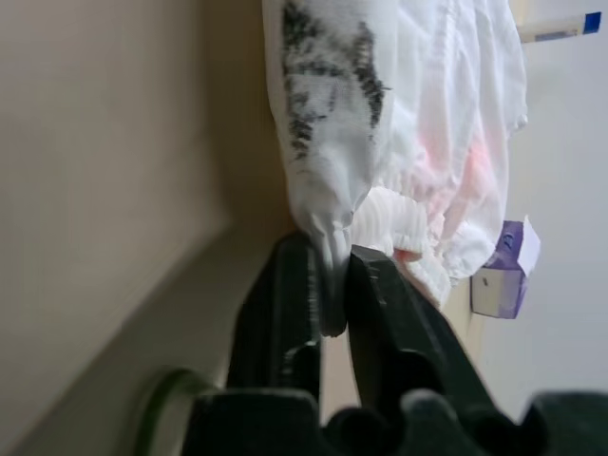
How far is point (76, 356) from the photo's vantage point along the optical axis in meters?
0.066

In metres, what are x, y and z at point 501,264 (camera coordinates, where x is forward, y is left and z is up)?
(0.467, -0.250, -0.045)

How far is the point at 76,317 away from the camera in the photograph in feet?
0.214

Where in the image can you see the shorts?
[327,67]

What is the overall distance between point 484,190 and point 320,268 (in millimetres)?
160

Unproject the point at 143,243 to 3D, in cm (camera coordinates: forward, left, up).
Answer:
(7.4, 3.1, -0.3)

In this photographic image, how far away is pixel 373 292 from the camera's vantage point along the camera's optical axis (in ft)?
0.232

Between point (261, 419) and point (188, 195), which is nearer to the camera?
point (261, 419)

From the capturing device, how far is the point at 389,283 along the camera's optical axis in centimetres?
7.3

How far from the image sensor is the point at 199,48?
0.260 feet

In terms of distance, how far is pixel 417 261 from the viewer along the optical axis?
17.9 cm

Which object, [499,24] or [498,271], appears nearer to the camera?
[499,24]

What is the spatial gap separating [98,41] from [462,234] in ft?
0.634

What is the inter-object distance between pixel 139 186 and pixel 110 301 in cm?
2.2

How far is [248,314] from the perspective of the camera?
0.214ft

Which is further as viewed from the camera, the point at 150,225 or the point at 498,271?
the point at 498,271

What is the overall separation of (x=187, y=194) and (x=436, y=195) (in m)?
0.129

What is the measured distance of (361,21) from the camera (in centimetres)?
6.5
